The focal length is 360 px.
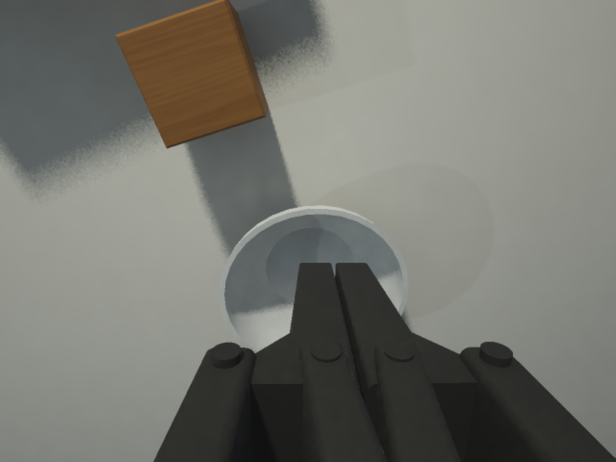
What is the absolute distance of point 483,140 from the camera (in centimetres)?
21.6

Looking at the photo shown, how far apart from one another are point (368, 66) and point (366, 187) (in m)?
0.07

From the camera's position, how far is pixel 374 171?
21.9 centimetres

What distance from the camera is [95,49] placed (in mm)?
183

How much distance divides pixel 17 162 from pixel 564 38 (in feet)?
1.00

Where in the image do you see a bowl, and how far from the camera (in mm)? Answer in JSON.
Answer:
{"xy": [278, 258], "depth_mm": 233}

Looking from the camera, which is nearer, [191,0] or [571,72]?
[191,0]

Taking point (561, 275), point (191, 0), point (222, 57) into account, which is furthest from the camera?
point (561, 275)

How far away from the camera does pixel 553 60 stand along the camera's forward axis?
7.90 inches

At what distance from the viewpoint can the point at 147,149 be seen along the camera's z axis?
204mm

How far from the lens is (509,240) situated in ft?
0.80

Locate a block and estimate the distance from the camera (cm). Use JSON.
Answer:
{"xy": [195, 72], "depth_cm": 14.9}

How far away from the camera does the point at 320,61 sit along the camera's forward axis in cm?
19.2

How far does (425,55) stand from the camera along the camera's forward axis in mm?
195

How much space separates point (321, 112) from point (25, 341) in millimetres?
250

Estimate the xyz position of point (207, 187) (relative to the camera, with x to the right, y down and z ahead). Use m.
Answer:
(-0.059, -0.026, 0.215)

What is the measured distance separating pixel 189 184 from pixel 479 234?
0.616 ft

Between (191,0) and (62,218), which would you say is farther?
(62,218)

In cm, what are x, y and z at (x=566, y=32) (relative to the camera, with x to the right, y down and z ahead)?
(13.8, -10.6, 19.5)
